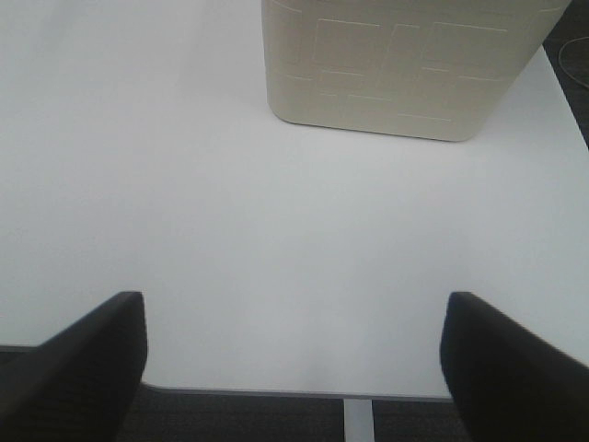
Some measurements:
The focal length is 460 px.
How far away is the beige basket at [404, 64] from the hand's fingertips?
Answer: 31 cm
